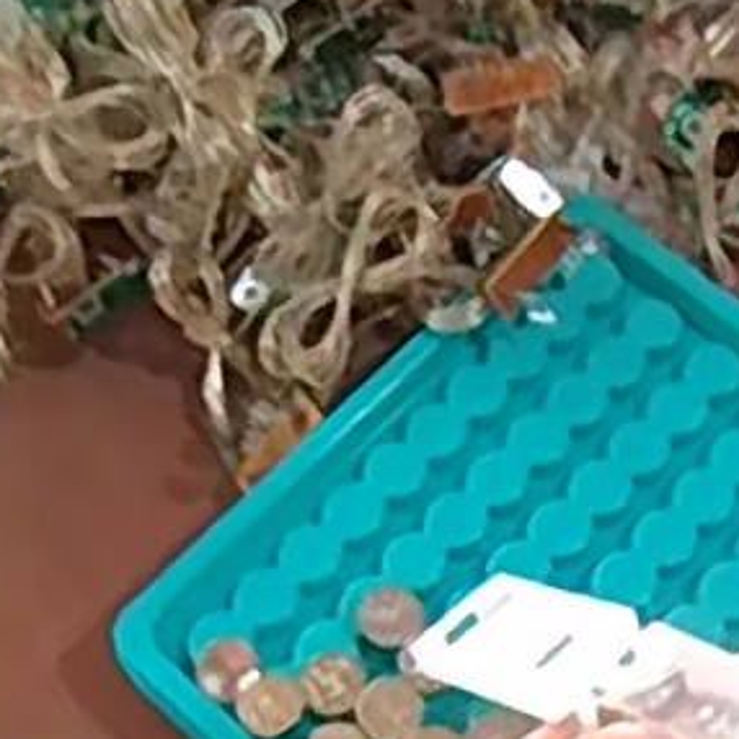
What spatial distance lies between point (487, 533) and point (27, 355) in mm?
110

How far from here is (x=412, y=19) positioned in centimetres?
36.9

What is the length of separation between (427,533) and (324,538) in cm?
1.9

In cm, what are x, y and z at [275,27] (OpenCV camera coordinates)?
(-1.9, -6.9, 35.7)

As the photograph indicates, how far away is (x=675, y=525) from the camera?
0.328 m

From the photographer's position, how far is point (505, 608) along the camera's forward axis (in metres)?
0.250

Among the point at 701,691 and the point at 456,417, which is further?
the point at 456,417

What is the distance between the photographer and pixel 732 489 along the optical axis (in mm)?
330

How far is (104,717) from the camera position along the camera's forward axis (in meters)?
0.341

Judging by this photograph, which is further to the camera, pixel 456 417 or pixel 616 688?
pixel 456 417

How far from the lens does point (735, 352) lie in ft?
1.132

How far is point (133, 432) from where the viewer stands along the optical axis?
37.2 cm

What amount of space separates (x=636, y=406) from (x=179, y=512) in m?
0.095

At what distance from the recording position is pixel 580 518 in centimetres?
33.1

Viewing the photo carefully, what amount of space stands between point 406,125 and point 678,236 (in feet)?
0.213

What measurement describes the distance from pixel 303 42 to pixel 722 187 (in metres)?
0.090

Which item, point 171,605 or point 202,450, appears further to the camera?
point 202,450

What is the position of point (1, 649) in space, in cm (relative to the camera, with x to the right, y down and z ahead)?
(-7.2, 5.5, 35.2)

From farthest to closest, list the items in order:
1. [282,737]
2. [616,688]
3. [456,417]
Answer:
[456,417] > [282,737] > [616,688]

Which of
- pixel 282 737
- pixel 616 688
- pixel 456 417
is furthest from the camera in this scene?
pixel 456 417

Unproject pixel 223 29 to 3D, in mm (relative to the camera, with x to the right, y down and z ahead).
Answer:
(-29, -69, 360)

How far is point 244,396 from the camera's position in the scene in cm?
36.4
